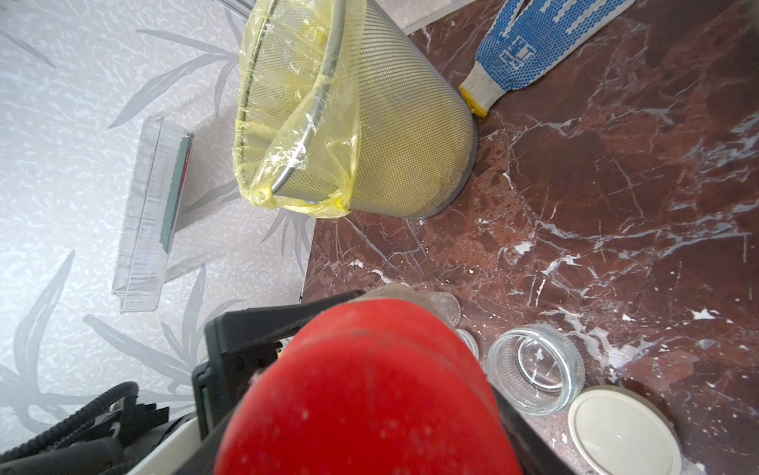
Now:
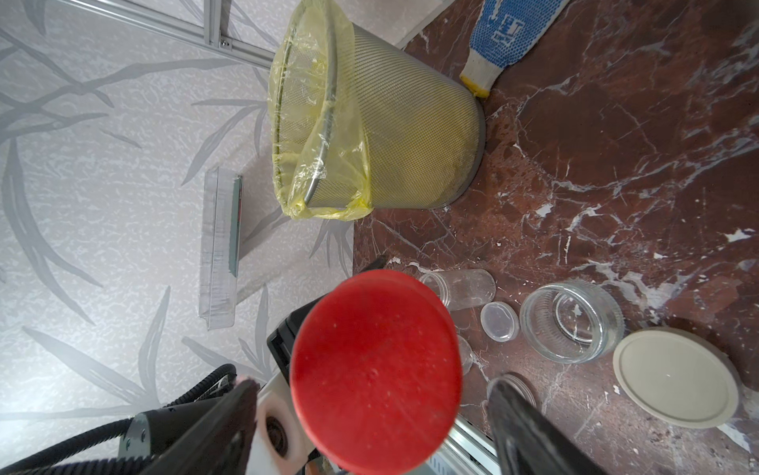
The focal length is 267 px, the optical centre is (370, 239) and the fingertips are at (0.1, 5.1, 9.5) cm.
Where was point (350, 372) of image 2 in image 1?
out of view
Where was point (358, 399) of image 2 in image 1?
out of view
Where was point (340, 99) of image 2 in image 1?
[340, 78]
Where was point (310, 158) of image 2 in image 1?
[289, 141]
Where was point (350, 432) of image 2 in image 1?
out of view
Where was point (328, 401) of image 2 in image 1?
out of view
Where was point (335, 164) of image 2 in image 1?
[320, 156]
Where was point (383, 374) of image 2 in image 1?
out of view
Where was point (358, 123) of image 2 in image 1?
[355, 112]
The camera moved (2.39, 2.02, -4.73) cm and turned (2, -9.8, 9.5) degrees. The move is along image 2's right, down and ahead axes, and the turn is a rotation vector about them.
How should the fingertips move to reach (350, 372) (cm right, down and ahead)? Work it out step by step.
Match in image 1: out of view, so can't triangulate
Estimated depth ≈ 9.0 cm
Right of the camera ≈ -0.7 cm
Down from the camera ≈ 4.2 cm
From the fingertips = (right, down, depth) − fingertips = (-0.7, 4.2, 9.0) − (0.1, 5.1, 9.5) = (-0.8, -0.9, -0.5) cm
Between the fingers? maybe
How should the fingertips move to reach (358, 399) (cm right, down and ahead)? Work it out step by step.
Match in image 1: out of view, so can't triangulate
Estimated depth ≈ 8.9 cm
Right of the camera ≈ -0.4 cm
Down from the camera ≈ 5.0 cm
From the fingertips = (right, down, depth) − fingertips = (-0.4, 5.0, 8.9) − (0.1, 5.1, 9.5) = (-0.5, -0.1, -0.6) cm
Between the fingers? yes
